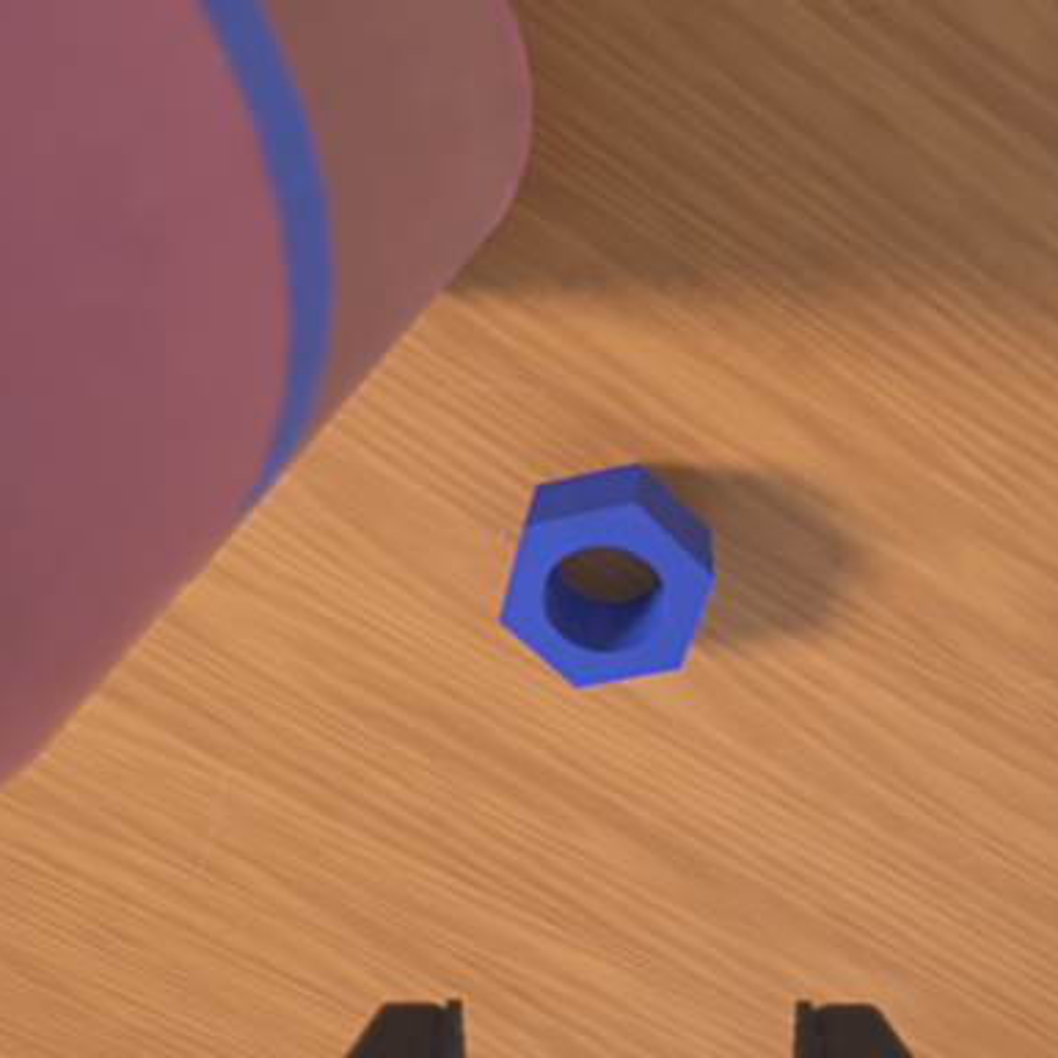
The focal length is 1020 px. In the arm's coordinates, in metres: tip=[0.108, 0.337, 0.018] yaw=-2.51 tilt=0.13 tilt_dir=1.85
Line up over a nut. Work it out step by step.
Nut: at (607, 626)
Going straight down, the gripper lands at: (650, 580)
Gap right in the picture ~ -0.008 m
Gap up in the picture ~ -0.004 m
Picture right, in the arm's axes = (cos(yaw), sin(yaw)) = (cos(-2.51), sin(-2.51)) = (-0.807, -0.590)
Picture up, in the arm's axes = (-sin(yaw), cos(yaw)) = (0.590, -0.807)
Move = gap right * picture right + gap up * picture up = -0.008 * (-0.807, -0.590) + (-0.004) * (0.590, -0.807) = (0.004, 0.008) m
New position = tip + move = (0.108, 0.337) + (0.004, 0.008) = (0.112, 0.345) m
Length of the move = sqrt(0.004**2 + 0.008**2) = 0.009 m
Already lined up (within 0.02 m)? 0.009 < 0.02, so yes
